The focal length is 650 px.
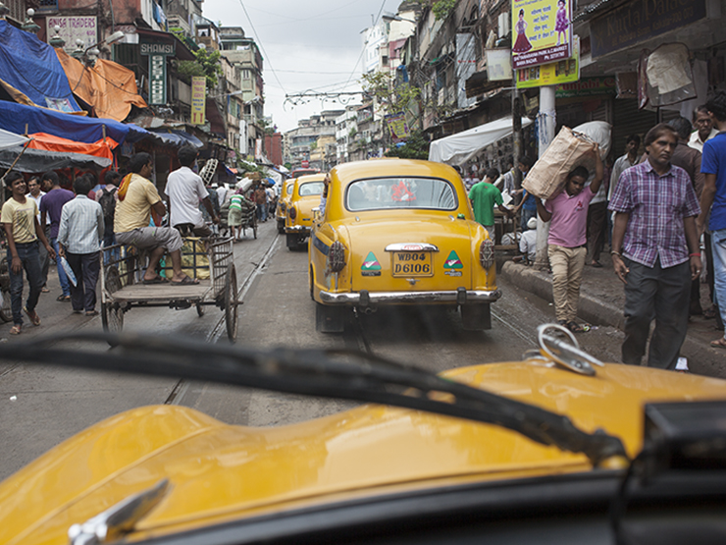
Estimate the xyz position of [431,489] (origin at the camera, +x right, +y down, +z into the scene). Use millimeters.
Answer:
(121, 387, 1159)

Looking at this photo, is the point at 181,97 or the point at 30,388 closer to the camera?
the point at 30,388

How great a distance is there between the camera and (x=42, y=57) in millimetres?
16523

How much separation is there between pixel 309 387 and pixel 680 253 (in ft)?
14.8

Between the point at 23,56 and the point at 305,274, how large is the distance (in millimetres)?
9395

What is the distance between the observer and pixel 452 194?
7945mm

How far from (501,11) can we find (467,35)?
137 inches

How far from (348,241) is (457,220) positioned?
1441 millimetres

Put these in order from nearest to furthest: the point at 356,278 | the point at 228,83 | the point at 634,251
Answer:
the point at 634,251 → the point at 356,278 → the point at 228,83

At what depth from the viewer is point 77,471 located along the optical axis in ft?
5.54

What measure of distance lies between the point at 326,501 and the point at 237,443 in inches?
28.2

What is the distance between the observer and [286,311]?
8.81m

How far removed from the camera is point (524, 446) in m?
1.30

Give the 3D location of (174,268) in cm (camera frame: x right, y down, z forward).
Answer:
(-211, -4, 712)

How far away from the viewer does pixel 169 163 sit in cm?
2906

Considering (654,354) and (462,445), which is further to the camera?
(654,354)

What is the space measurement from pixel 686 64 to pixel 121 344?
941 cm

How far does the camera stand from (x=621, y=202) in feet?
16.6

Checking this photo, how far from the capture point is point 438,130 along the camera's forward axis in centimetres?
3149

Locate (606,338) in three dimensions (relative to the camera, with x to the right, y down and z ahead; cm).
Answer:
(260, 70, 706)

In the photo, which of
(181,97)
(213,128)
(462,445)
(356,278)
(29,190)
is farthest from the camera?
(213,128)

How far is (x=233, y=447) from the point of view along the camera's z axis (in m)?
1.75
